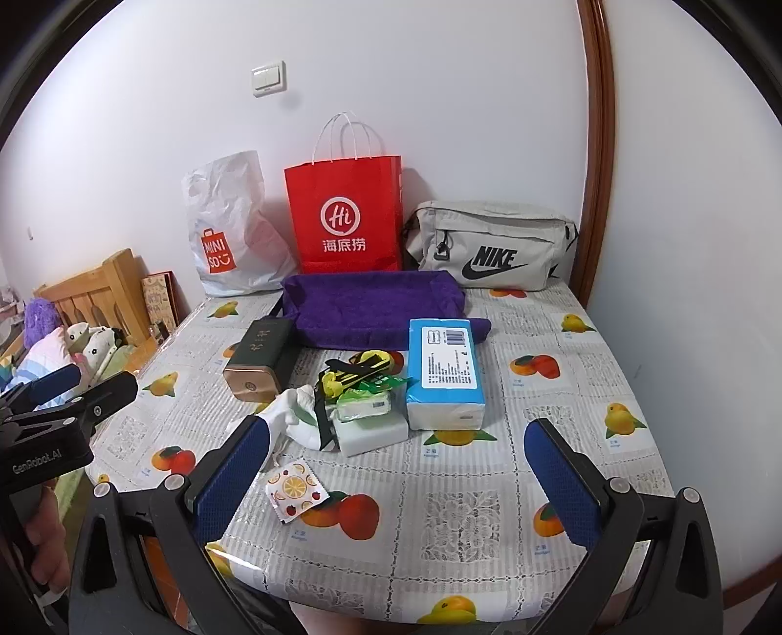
If the hand sits mid-frame, which side of it, right or left, has more room to spare because of the white plastic bag at (240, 254)?
Answer:
Right.
Suppose I rotate this shot 90° clockwise to make it portrait. Will the blue tissue pack sit higher or lower in the frame than the fruit-print sachet at (294, 490)?
Answer:
Lower.
Which way, right or left, is the wrong direction to pan the camera to centre the white plastic bag at (240, 254)?
Answer:
Right.
From the camera's view, can you rule out the blue tissue pack being to the left of the fruit-print sachet at (294, 490)?
Answer:
Yes.
Which one is the better candidate to cover up the other by being placed over it, the white plastic bag at (240, 254) or the blue tissue pack?
Answer:
The white plastic bag.
